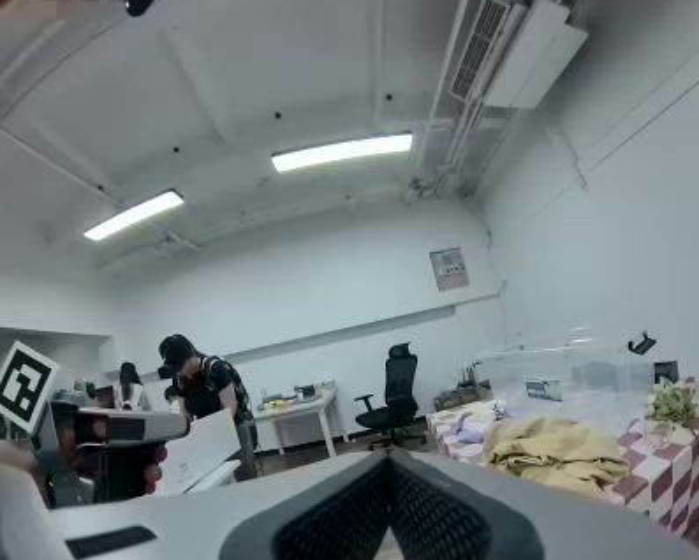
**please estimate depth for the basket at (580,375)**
About 0.57 m

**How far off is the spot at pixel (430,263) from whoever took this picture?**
About 3.46 m

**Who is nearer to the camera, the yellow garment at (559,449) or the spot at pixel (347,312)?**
The yellow garment at (559,449)

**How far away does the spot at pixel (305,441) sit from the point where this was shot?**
About 3.09 m

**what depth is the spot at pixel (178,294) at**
About 3.64 m

